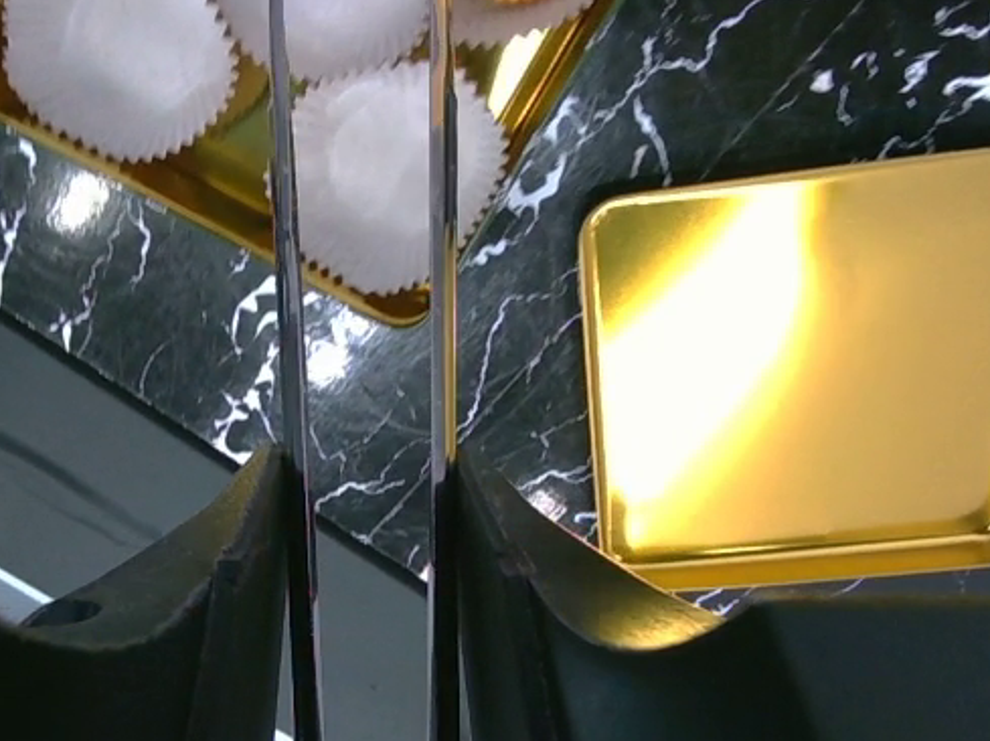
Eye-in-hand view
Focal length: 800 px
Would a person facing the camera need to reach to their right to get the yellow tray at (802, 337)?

no

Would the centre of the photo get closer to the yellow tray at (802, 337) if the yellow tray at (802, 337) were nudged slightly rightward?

no

